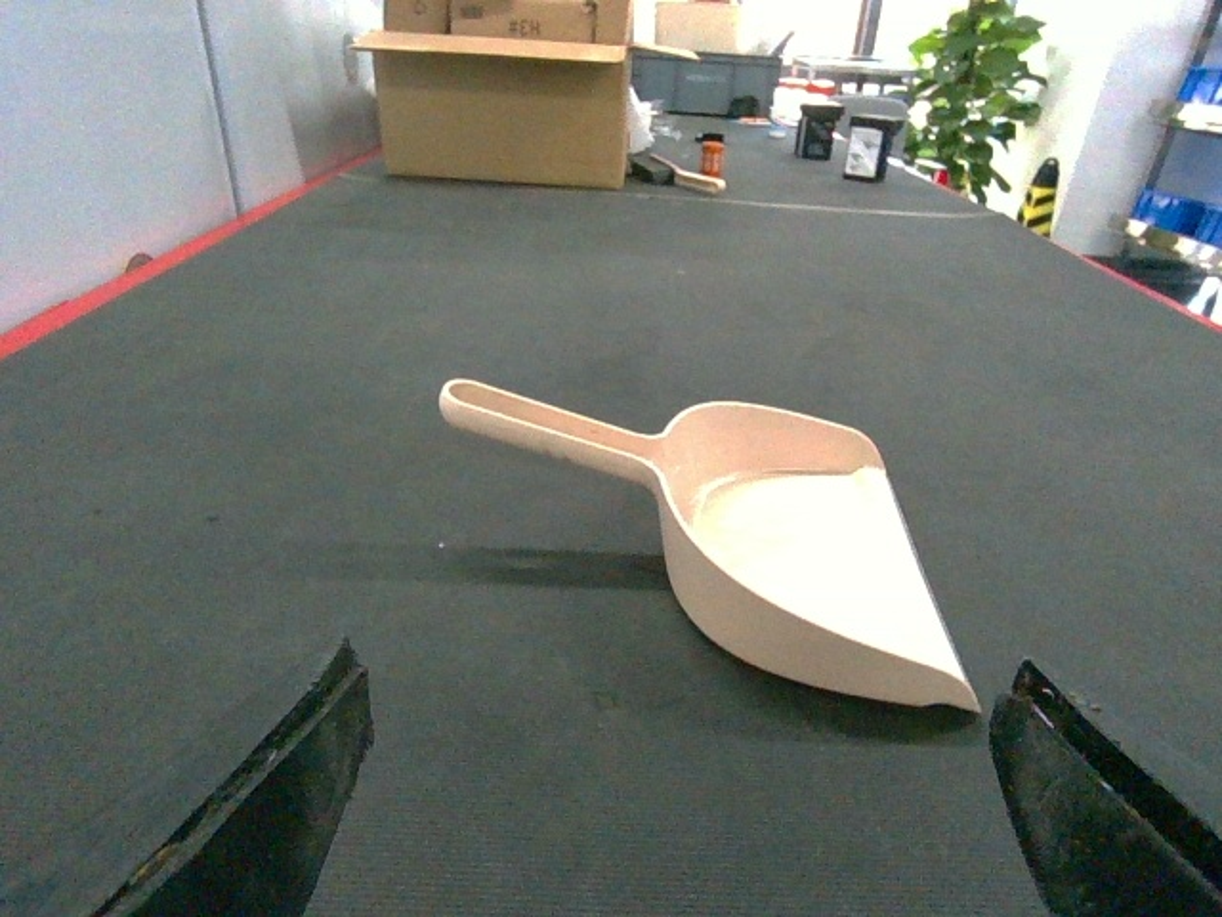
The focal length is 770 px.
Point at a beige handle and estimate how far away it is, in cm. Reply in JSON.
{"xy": [482, 409], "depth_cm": 42.5}
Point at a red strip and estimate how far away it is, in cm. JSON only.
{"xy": [69, 310], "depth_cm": 80.1}
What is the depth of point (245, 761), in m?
0.076
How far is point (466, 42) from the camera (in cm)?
133.3
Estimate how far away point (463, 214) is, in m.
1.243
